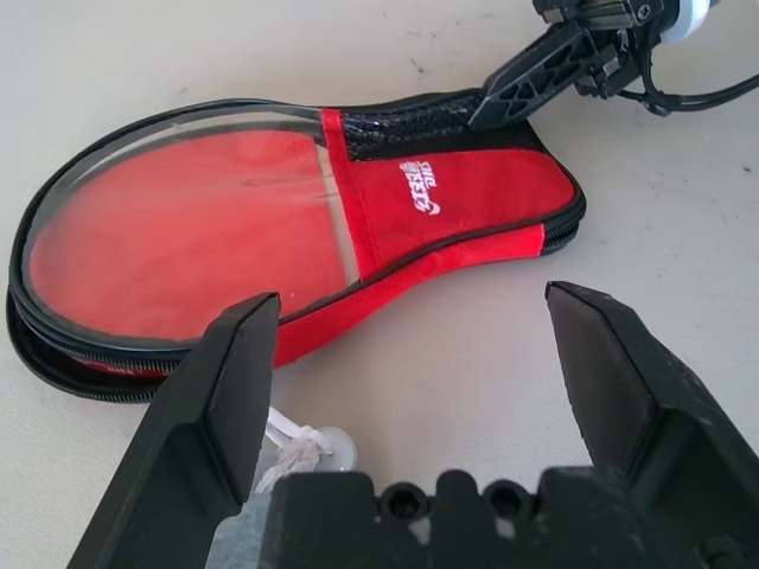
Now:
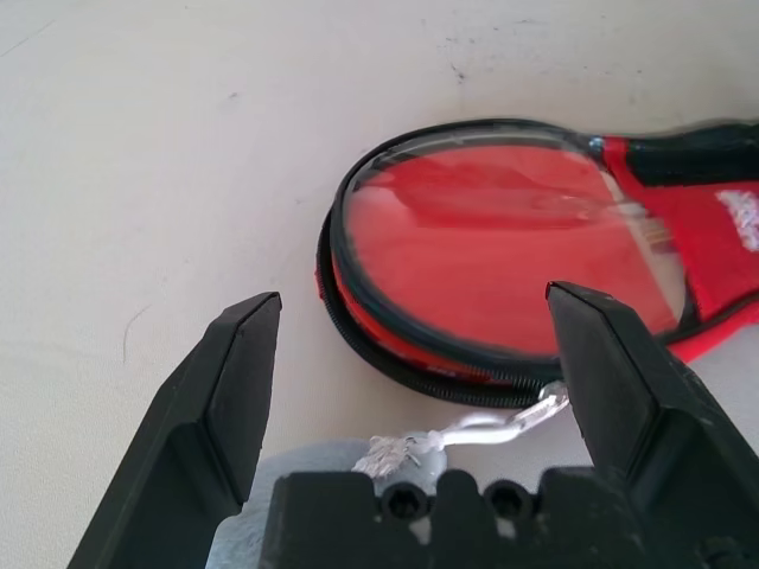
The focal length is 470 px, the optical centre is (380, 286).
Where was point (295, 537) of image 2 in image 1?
on the gripper
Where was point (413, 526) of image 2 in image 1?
on the gripper
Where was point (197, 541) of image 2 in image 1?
on the gripper
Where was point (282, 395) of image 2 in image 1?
hidden
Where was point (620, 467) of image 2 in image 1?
on the gripper
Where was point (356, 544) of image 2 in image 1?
on the gripper
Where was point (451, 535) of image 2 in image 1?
on the gripper
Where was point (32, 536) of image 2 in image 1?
out of view
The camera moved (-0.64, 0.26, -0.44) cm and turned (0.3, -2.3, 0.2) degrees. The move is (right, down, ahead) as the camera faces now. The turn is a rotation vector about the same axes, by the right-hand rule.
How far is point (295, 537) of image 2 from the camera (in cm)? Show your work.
Match in image 1: it moves with the camera, so can't triangulate
Depth ≈ 5.8 cm
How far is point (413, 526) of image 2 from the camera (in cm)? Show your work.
Match in image 1: it moves with the camera, so can't triangulate
Depth ≈ 6.0 cm
